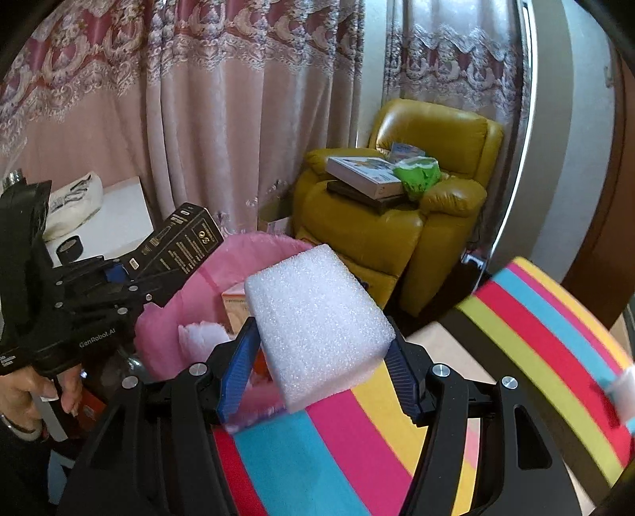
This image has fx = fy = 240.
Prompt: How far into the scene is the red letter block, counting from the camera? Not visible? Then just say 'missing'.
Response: missing

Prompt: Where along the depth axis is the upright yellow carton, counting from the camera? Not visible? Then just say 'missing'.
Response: missing

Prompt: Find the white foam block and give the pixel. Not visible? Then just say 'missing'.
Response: (317, 317)

